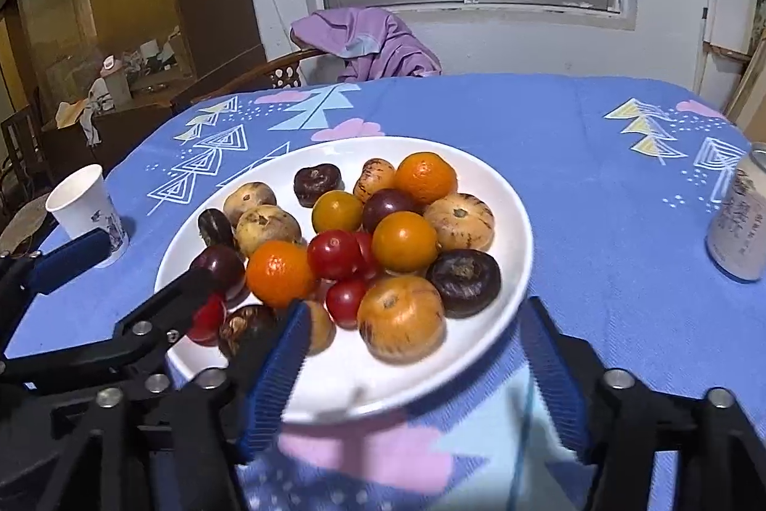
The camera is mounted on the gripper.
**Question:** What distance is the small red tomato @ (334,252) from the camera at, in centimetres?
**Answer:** About 20.7 centimetres.

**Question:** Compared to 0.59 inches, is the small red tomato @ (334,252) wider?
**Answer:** yes

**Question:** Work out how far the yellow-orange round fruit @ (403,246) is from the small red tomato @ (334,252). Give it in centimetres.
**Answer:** Roughly 3.8 centimetres.

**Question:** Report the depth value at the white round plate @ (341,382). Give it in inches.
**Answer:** Around 7.3 inches.

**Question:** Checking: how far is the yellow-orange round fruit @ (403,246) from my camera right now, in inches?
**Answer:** It's roughly 8.3 inches from the lens.

